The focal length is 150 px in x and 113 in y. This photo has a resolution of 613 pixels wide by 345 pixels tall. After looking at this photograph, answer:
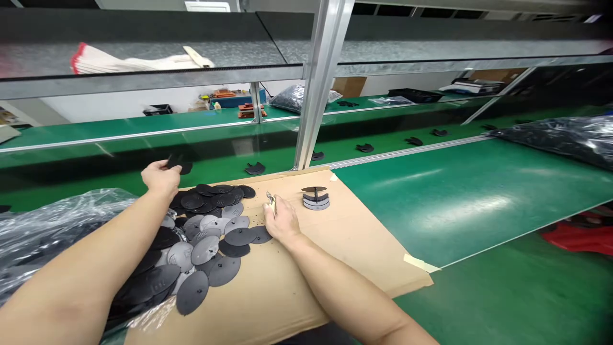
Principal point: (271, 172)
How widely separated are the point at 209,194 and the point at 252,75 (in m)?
0.410

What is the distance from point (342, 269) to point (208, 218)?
32.1 centimetres

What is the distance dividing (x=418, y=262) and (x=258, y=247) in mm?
348

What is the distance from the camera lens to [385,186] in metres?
0.504

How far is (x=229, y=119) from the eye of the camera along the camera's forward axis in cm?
131.7

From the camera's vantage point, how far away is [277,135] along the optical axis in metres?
1.418

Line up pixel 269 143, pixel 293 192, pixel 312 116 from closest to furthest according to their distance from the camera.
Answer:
pixel 312 116, pixel 293 192, pixel 269 143

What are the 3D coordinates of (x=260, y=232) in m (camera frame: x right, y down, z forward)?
(-0.028, 0.200, 0.375)

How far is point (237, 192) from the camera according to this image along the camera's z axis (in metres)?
0.461

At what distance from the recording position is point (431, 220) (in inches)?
16.03

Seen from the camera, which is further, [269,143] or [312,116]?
[269,143]

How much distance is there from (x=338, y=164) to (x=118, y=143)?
2.708 metres

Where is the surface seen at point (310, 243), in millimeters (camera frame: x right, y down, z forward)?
(78, 194, 307)

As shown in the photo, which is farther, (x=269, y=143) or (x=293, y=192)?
(x=269, y=143)

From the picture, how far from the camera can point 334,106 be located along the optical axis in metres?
1.219

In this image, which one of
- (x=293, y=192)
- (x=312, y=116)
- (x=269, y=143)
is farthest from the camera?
(x=269, y=143)

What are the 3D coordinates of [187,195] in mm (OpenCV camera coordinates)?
(-249, 93, 441)

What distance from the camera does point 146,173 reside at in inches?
12.79

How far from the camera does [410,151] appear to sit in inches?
26.33

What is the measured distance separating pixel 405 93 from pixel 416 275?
72.45 inches

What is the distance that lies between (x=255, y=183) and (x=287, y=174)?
120mm

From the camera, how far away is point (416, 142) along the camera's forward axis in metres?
0.729
